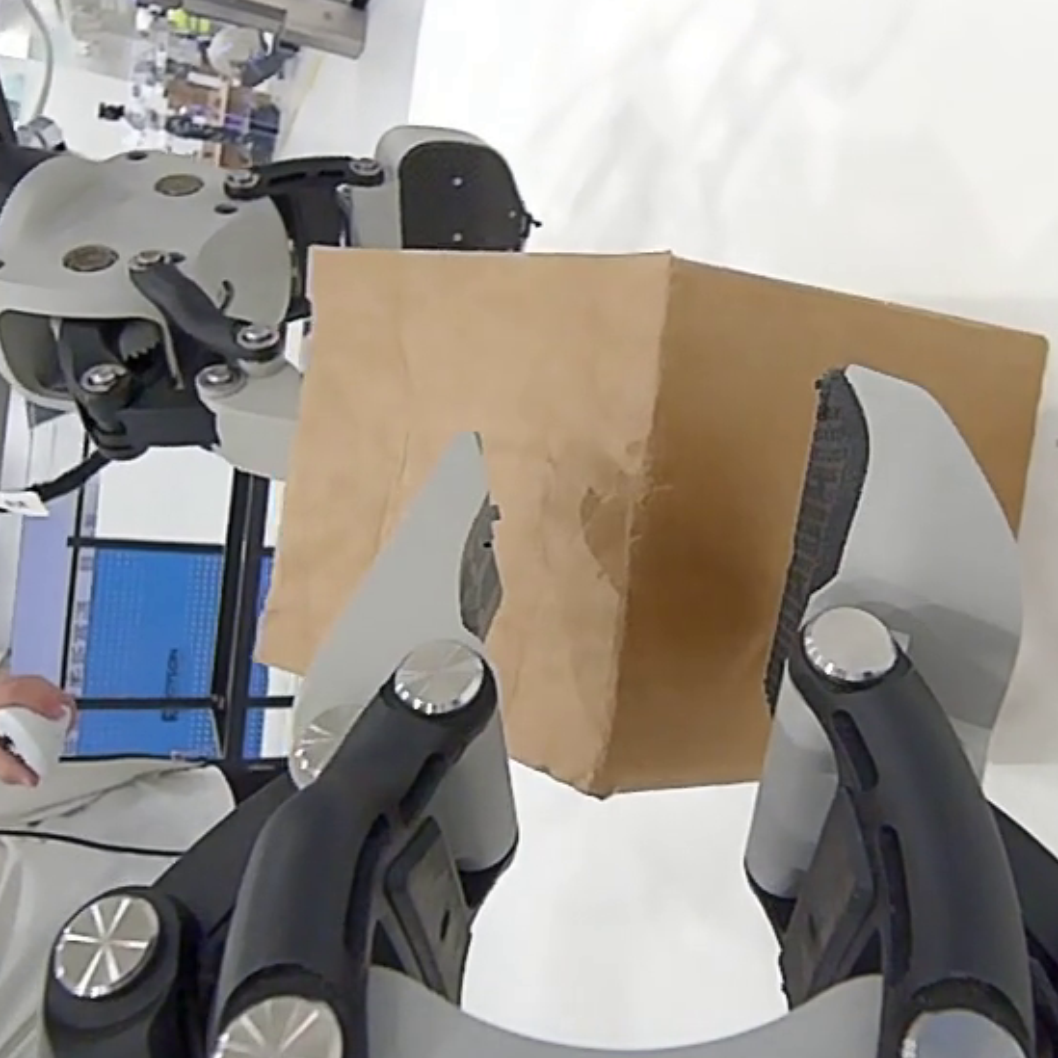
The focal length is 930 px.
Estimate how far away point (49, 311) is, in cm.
21.1
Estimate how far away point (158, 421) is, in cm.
21.0
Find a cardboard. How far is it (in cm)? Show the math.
Pixel: (642, 401)
Opposite edges: (603, 794), (686, 262)
Apparent size = sqrt((686 - 603)^2 + (794 - 262)^2) = 538 px
Real size ≈ 7.6 cm
Distance = focal length * real size / apparent size = 930 * 7.6 / 538 = 13.1 cm
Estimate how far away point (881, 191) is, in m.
0.220
